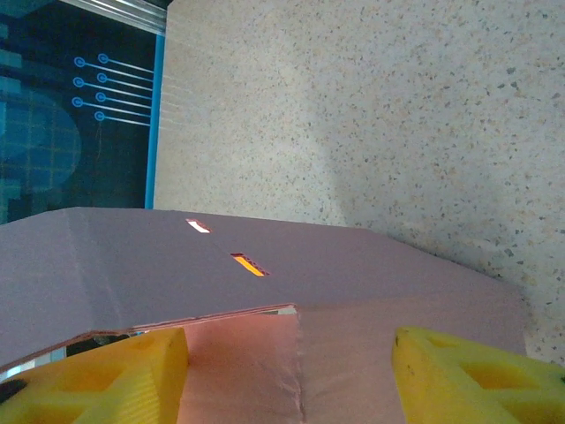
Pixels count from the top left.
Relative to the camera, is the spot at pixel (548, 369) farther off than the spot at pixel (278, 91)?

No.

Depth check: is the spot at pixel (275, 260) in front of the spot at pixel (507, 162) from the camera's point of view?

Yes.

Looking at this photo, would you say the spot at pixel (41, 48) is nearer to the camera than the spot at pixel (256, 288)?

No.

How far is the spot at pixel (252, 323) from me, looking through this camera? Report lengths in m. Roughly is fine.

0.10 meters.

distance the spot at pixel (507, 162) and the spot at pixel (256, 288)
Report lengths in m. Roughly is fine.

0.18 meters.

